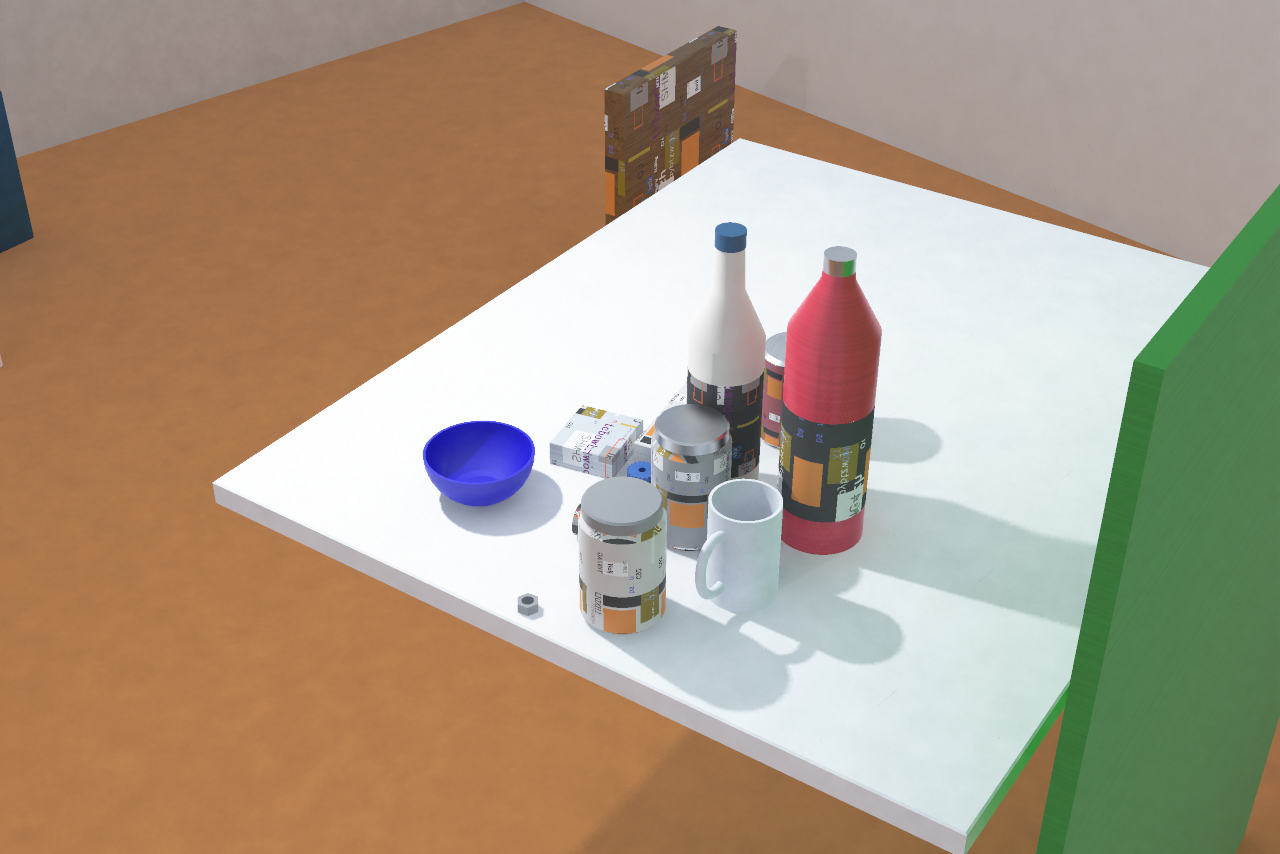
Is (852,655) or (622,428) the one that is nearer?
(852,655)

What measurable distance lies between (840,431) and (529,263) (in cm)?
258.0

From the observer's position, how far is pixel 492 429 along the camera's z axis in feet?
5.727

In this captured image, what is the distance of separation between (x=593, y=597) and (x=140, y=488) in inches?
78.80

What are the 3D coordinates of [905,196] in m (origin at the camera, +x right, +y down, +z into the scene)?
(0.368, -0.319, 2.303)

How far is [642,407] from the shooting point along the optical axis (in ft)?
6.095

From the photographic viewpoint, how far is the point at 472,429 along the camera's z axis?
174.5 centimetres

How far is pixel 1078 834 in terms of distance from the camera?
4.283 feet

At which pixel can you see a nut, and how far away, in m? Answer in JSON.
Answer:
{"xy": [527, 604], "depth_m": 1.574}

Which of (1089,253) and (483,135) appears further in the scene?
(483,135)

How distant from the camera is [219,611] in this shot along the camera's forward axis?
117.11 inches

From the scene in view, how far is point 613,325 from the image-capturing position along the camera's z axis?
2.008 metres

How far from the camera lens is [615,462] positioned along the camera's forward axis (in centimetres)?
173.8

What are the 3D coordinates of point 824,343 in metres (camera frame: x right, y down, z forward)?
(0.168, -0.076, 1.510)

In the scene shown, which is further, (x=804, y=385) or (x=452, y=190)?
(x=452, y=190)

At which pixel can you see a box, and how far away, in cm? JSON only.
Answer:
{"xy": [595, 442], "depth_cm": 175.0}

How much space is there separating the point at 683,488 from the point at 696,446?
0.160ft

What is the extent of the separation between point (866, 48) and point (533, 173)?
3.226 feet

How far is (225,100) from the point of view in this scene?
4.894m
